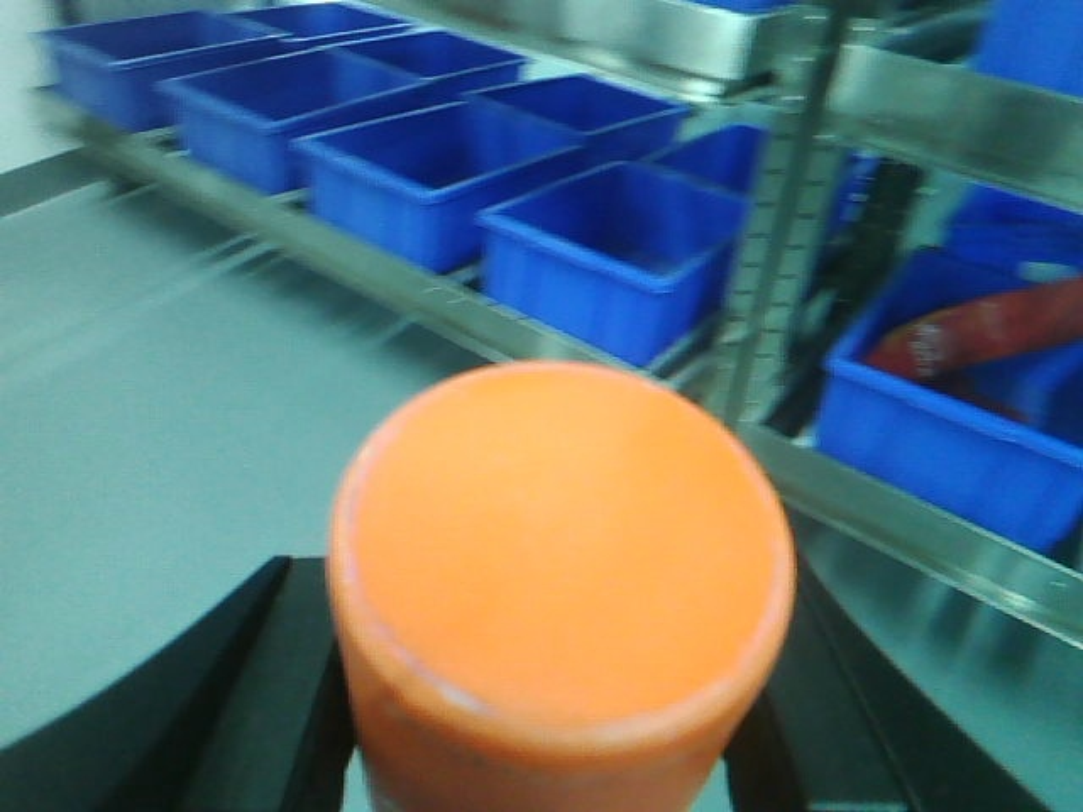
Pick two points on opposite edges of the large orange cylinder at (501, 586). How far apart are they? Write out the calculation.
Physical span ≈ 4.9 cm
Endpoints: (329, 586), (794, 586)
Span in the image = 794 − 329 = 465 px
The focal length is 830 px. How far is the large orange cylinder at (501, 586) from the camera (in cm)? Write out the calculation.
Distance = focal length × physical span / span in the image = 830 × 4.9 / 465 = 8.7 cm
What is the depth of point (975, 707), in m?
1.278
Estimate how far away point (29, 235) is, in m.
2.321
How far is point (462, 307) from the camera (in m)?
1.449
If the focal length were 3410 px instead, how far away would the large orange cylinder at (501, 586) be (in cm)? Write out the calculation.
Distance = focal length × physical span / span in the image = 3410 × 4.9 / 465 = 35.9 cm
